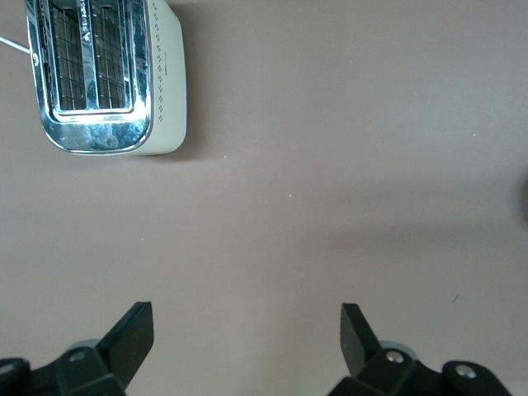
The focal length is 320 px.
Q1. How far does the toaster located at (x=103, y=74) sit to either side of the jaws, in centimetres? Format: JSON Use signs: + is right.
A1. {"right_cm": -20.6}

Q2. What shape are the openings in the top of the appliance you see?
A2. They are long, narrow rectangles.

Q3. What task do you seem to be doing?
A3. Possibly approaching a toaster

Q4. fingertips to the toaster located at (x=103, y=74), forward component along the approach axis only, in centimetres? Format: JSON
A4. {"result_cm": 27.5}

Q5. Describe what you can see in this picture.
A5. A white toaster with a shiny metal top sits at the upper left of a plain greyish surface, with your two black gripper fingers open at the bottom of the view.

